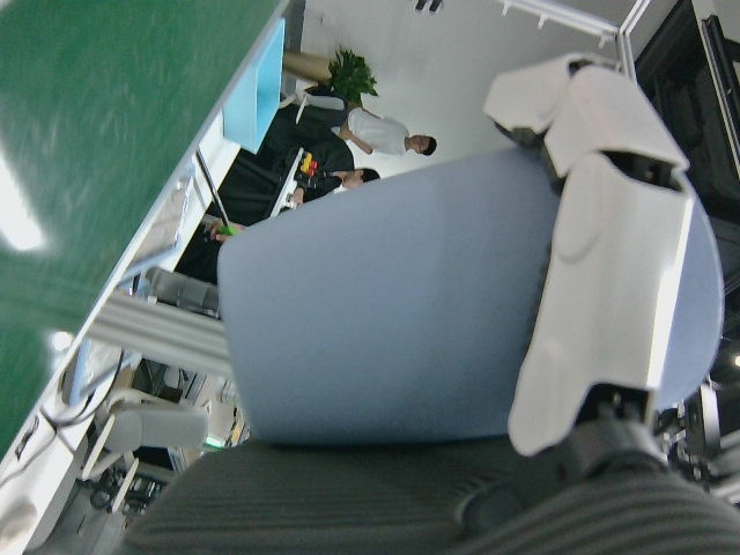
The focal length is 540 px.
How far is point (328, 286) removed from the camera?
17.0 centimetres

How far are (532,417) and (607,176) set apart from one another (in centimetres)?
4.9

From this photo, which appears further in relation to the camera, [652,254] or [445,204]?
[445,204]

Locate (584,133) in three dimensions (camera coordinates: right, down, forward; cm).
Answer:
(4.3, -3.0, 10.9)

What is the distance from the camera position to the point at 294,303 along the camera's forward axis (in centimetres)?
17.2

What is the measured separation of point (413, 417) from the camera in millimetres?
137

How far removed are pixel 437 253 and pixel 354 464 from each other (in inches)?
2.22

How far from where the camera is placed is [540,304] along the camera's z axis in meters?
0.126

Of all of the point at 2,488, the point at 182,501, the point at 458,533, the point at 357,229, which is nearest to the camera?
the point at 458,533

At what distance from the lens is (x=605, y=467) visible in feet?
0.289

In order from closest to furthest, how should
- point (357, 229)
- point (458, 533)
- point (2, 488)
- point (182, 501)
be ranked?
point (458, 533)
point (182, 501)
point (357, 229)
point (2, 488)

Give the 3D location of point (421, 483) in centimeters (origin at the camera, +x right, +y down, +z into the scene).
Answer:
(1.1, 4.3, 11.5)

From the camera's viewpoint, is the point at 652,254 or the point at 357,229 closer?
the point at 652,254

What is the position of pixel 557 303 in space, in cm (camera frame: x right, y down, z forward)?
(3.7, 0.4, 10.6)

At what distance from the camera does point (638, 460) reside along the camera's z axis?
8.8 centimetres

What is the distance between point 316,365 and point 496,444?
6.0 centimetres

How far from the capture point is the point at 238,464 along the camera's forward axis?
5.24 inches

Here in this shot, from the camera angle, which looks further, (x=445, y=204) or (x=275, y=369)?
(x=275, y=369)

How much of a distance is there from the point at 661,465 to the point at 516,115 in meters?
0.084

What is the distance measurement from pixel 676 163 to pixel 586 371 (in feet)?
0.149

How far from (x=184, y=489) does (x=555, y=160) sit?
0.361ft

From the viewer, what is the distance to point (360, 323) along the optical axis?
6.54 inches

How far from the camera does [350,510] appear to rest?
0.106 meters
